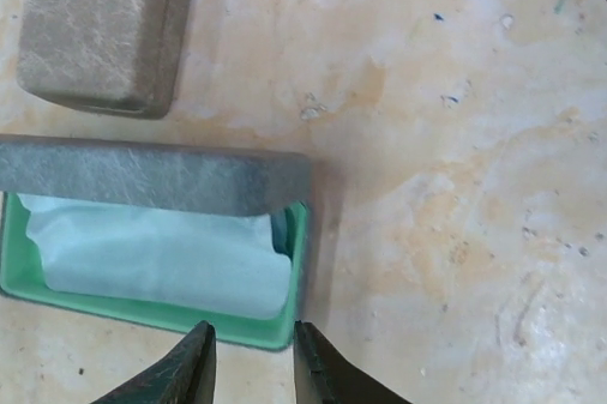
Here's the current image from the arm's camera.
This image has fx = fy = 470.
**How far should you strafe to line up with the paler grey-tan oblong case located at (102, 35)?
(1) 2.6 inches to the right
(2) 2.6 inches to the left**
2

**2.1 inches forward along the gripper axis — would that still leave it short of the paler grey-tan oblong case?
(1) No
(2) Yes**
2

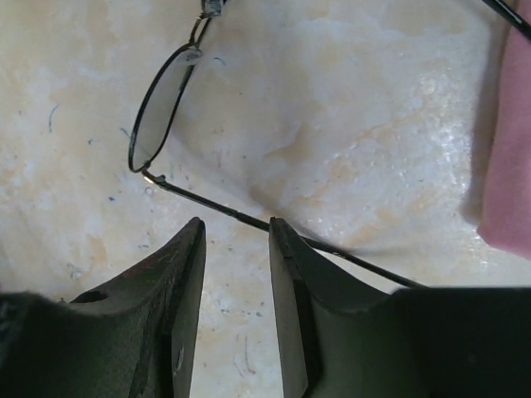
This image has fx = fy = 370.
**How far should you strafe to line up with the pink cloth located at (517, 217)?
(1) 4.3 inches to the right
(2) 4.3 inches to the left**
1

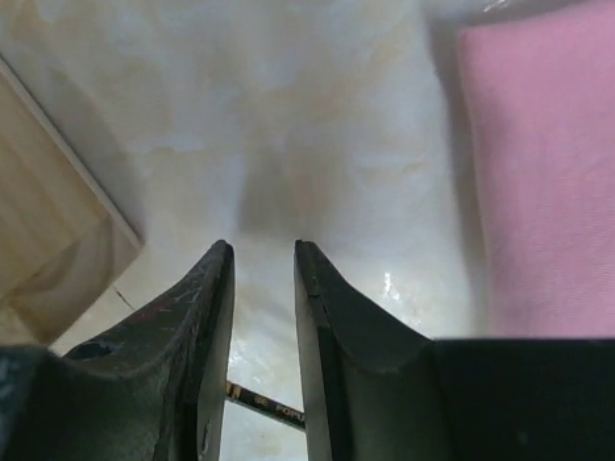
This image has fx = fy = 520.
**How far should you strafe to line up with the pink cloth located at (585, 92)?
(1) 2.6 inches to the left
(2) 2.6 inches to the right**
2

